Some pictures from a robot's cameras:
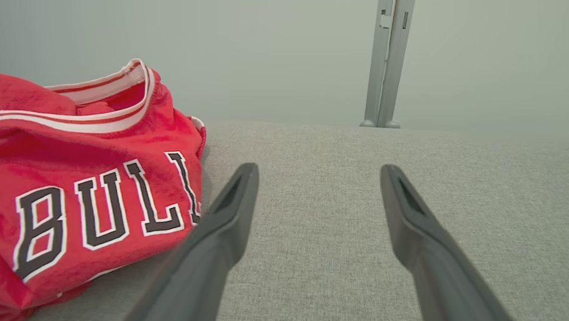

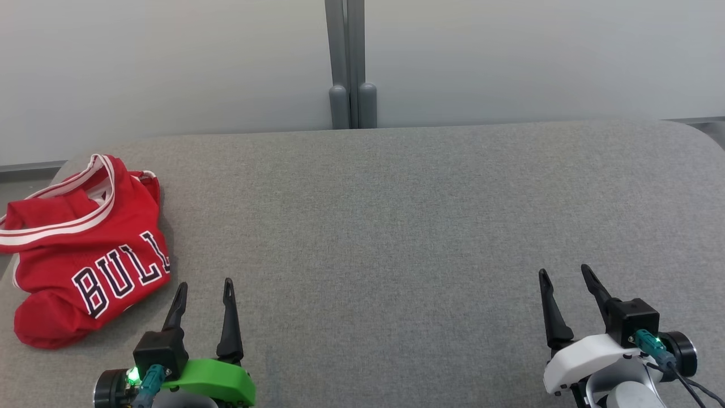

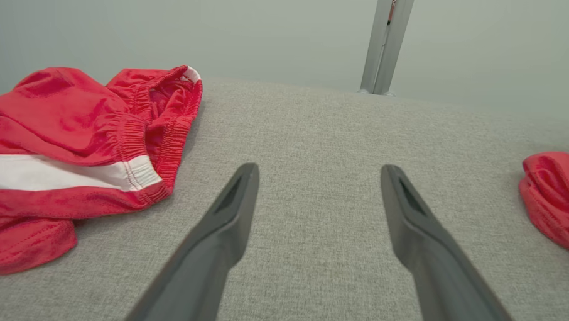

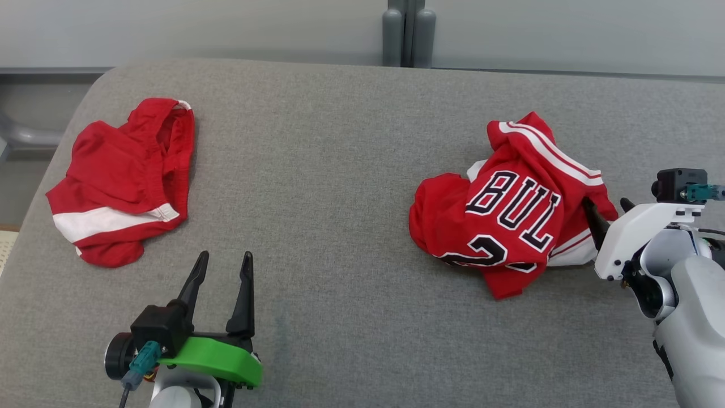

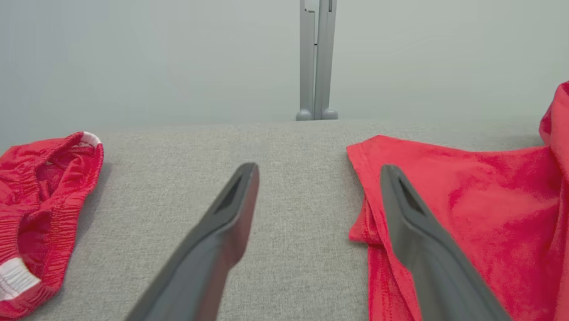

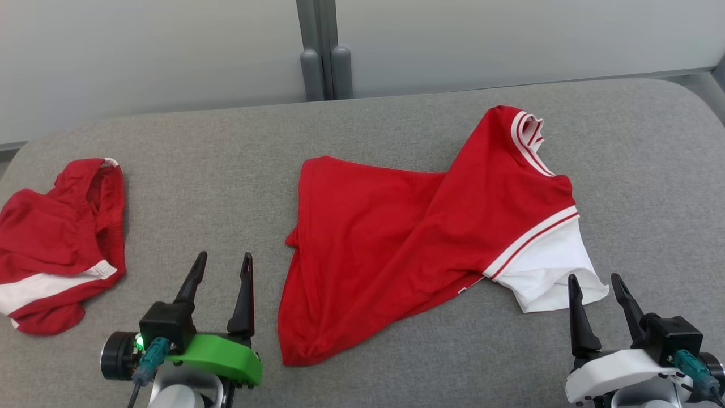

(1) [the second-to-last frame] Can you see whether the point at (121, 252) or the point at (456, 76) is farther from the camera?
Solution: the point at (456, 76)
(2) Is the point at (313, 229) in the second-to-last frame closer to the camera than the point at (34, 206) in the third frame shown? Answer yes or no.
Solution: no
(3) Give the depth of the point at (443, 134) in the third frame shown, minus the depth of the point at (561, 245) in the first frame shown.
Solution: 3.7 inches
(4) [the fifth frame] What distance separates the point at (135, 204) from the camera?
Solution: approximately 11.2 inches
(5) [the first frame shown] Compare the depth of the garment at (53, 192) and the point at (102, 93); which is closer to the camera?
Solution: the garment at (53, 192)
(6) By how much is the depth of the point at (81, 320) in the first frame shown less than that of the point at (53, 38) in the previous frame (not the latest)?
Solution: 16.5 inches
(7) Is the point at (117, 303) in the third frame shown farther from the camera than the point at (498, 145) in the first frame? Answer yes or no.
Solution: no
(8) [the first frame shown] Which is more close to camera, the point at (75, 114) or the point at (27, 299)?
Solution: the point at (27, 299)
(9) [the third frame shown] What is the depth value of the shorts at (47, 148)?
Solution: approximately 8.4 inches
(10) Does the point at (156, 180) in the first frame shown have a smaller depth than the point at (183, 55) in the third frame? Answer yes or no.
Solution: yes
